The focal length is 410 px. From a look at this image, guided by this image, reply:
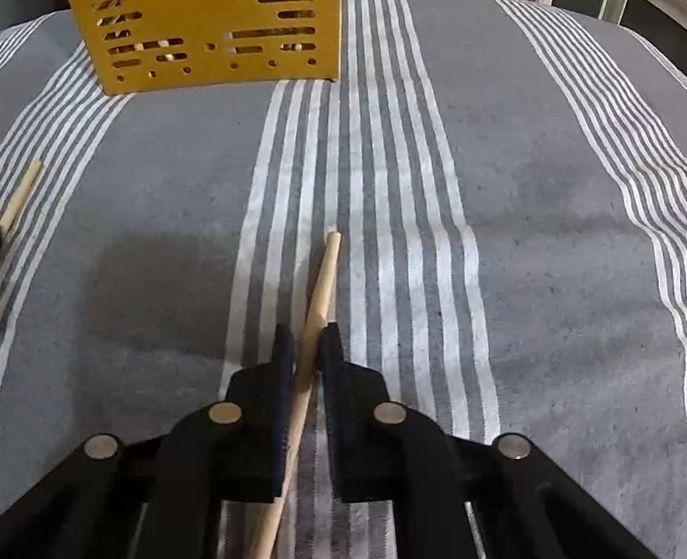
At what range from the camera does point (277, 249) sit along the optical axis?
148 mm

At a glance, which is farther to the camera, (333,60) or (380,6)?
(380,6)

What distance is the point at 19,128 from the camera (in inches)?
7.29

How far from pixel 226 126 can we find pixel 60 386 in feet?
0.47

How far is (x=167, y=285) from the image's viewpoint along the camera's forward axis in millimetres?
138

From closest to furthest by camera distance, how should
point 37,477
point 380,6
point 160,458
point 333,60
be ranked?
1. point 160,458
2. point 37,477
3. point 333,60
4. point 380,6

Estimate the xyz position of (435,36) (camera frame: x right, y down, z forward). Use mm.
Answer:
(68, -164, 238)

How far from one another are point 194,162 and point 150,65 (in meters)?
0.09

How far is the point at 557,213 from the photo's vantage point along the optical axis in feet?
0.53

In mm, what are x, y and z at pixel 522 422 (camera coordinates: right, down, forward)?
(58, 47, 117)

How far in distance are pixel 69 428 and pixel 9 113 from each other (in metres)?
0.23

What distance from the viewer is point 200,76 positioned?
0.20 metres

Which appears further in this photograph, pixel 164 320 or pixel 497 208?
pixel 497 208

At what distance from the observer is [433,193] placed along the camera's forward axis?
0.539ft

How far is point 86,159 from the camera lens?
0.17 m

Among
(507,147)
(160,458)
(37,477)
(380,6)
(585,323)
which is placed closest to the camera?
(160,458)

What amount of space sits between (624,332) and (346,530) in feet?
0.40

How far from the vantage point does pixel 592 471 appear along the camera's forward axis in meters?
0.11

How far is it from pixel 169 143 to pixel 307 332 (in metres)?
0.12

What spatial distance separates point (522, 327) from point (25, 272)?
201 mm

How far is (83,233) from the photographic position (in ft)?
0.49

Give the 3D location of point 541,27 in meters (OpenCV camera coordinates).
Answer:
(0.172, -0.200, 0.261)

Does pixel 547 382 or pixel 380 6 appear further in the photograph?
pixel 380 6
